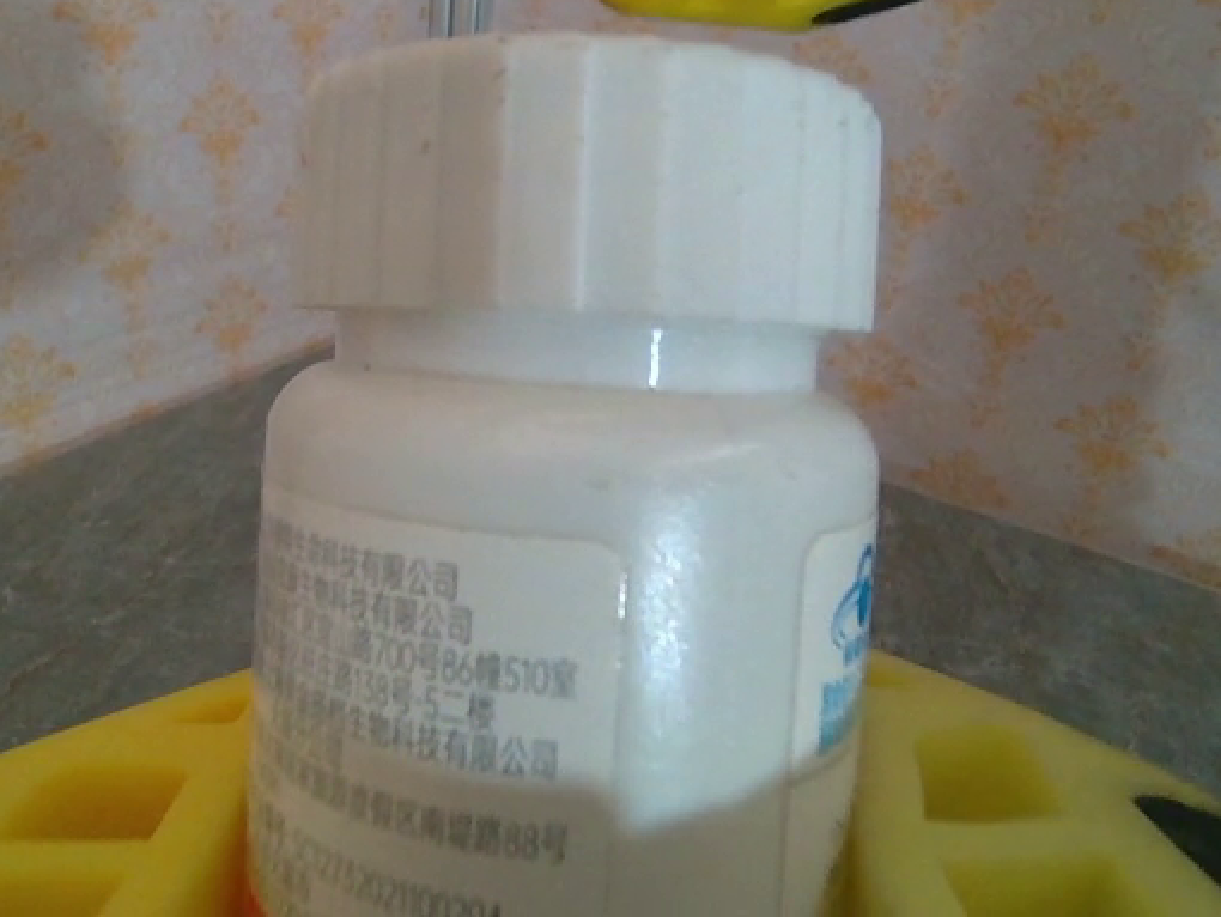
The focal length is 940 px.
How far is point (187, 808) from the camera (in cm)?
6.3
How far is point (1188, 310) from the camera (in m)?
0.520
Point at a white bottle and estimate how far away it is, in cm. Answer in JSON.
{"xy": [570, 496], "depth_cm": 5.3}
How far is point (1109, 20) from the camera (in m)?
0.500
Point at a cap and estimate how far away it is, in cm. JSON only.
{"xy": [489, 173], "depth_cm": 5.6}
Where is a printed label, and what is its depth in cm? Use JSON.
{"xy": [436, 666], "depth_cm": 5.4}
